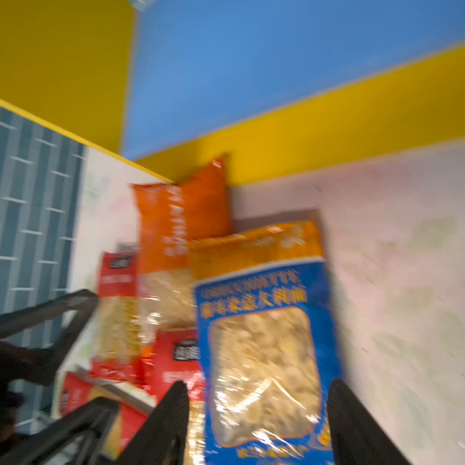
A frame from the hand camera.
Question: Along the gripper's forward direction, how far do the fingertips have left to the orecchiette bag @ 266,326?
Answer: Roughly 15.6 centimeters.

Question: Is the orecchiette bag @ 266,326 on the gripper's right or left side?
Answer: Right.

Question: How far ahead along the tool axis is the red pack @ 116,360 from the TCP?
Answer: Roughly 24.3 centimeters.

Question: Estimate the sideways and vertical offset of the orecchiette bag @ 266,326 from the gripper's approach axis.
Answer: Right by 1.7 centimeters and down by 11.9 centimeters.

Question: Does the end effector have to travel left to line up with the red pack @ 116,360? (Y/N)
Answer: Y.

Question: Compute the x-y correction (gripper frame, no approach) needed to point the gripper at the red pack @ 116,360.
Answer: Left by 22.1 centimeters and down by 26.9 centimeters.

